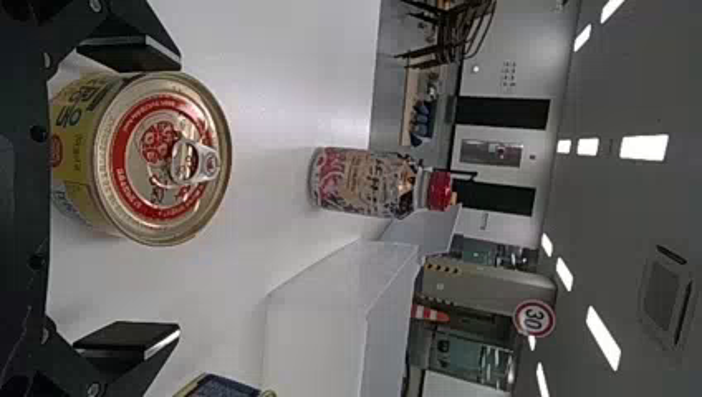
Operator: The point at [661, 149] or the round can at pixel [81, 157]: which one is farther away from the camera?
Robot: In terms of distance to the camera, between the point at [661, 149] and the round can at pixel [81, 157] the larger belongs to the point at [661, 149].
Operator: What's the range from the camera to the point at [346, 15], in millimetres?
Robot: The estimated depth of the point at [346, 15] from the camera is 402 mm.
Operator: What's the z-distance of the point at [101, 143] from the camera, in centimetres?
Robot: Looking through the camera, the point at [101, 143] is about 13.2 cm away.
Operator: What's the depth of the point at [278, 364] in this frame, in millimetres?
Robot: From where the picture was taken, the point at [278, 364] is about 305 mm away.
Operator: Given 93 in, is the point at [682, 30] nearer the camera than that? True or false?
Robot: false
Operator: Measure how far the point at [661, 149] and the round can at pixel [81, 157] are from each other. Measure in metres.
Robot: Measured point to point, the point at [661, 149] and the round can at pixel [81, 157] are 5.078 m apart.
